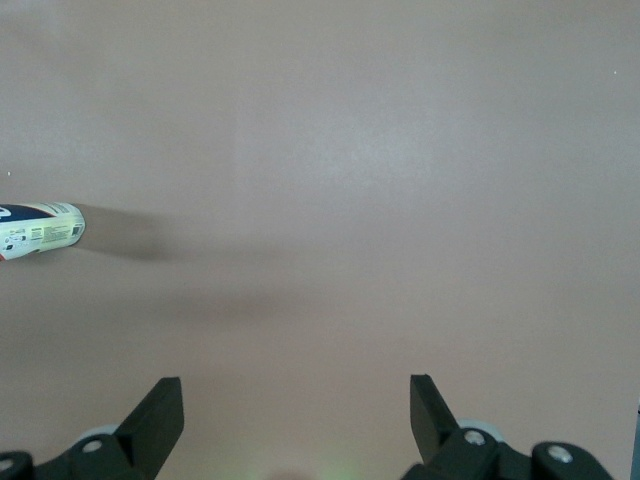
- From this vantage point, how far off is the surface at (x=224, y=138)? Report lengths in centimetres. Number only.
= 64.3
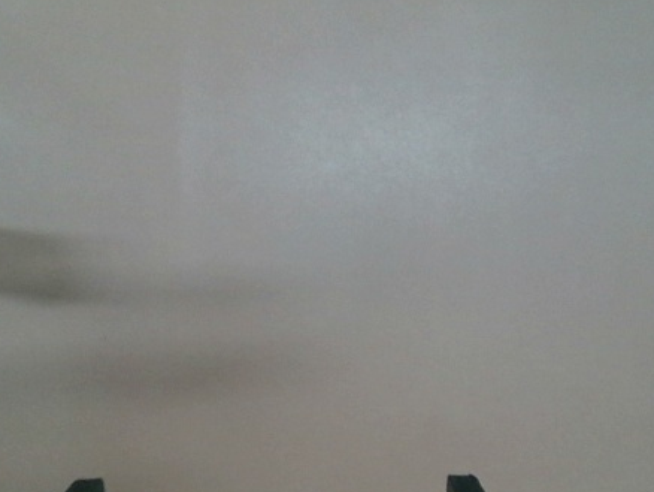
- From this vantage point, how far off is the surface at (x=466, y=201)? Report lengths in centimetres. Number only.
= 67.6
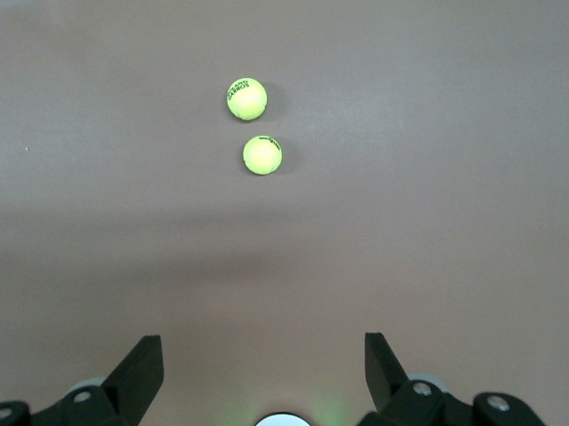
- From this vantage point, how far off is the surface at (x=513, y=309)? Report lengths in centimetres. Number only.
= 67.5
